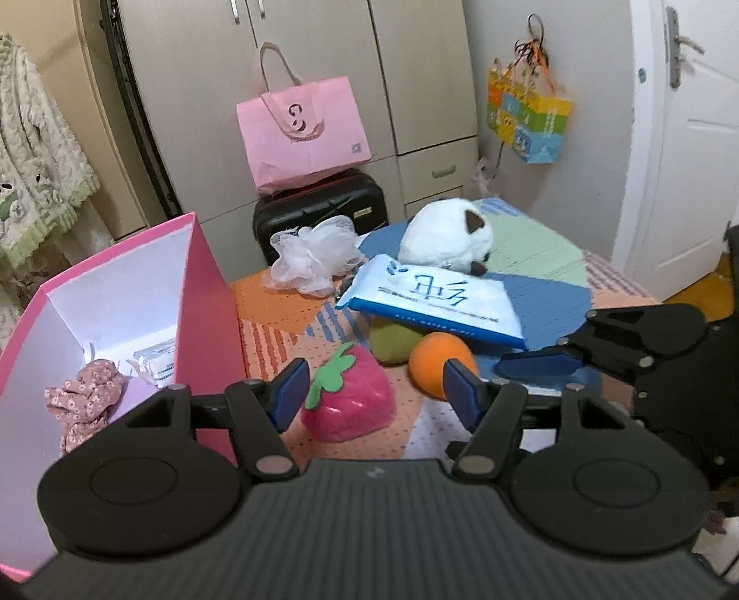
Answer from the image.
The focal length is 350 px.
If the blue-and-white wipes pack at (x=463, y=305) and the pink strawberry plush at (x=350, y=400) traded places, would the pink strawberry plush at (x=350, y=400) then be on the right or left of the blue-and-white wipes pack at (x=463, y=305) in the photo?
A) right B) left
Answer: A) right
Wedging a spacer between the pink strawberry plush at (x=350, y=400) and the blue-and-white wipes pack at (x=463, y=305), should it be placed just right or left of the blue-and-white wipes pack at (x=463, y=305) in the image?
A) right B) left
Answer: B) left
